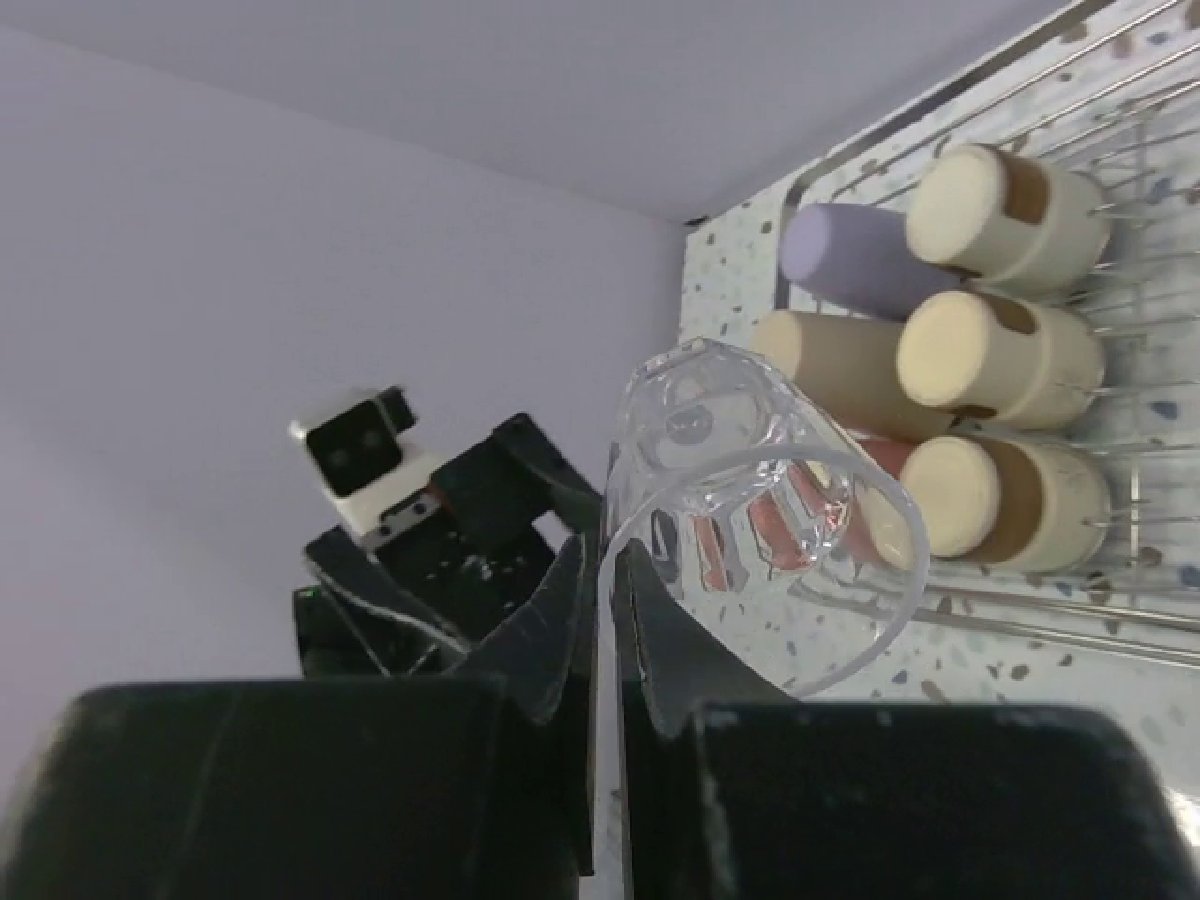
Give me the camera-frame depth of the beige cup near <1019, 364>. 38.0 centimeters
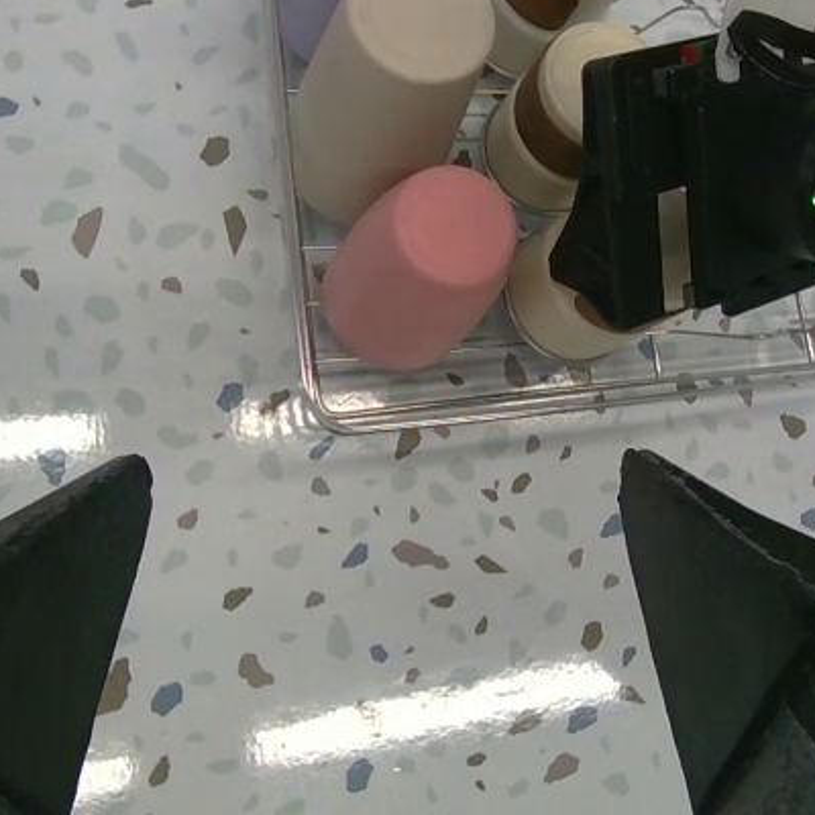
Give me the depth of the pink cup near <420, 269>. 30.7 centimeters
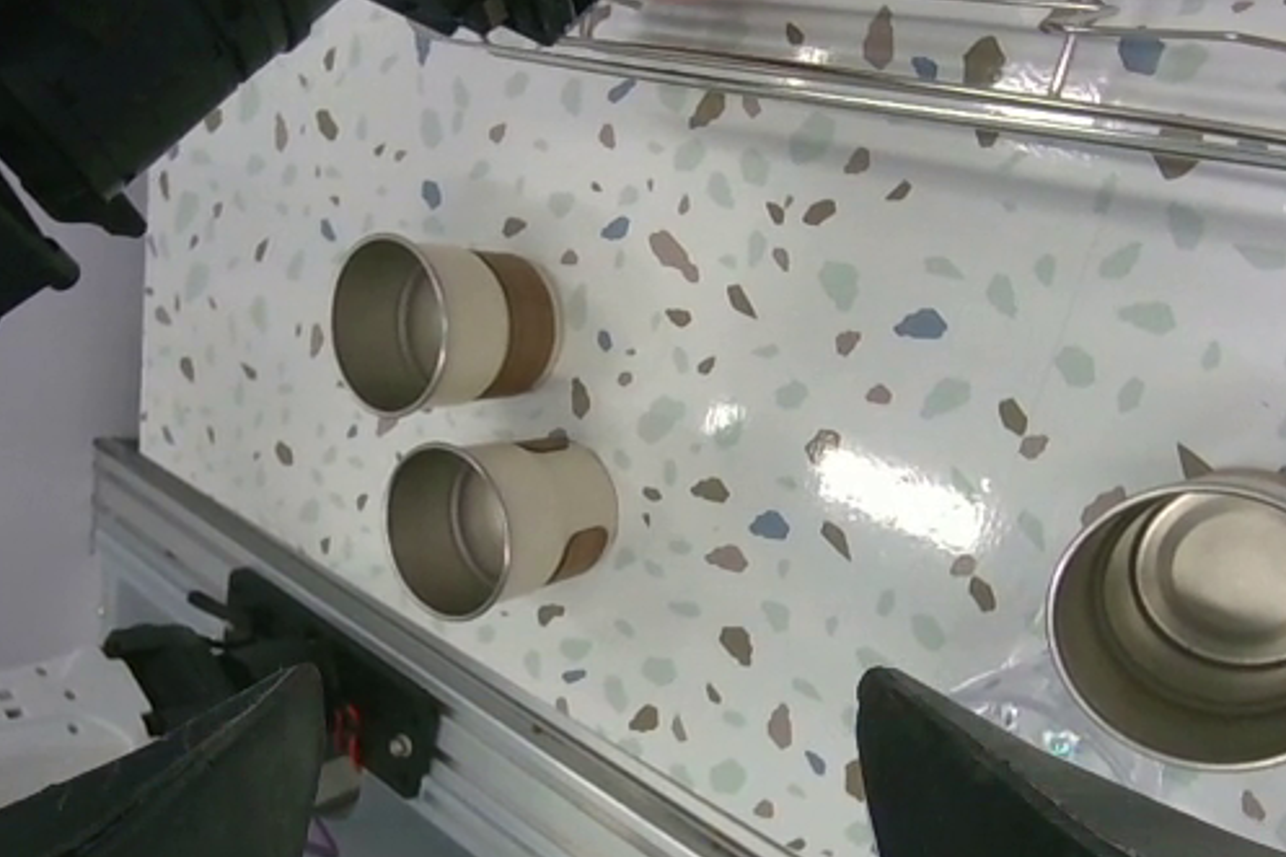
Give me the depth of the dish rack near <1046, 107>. 33.9 centimeters
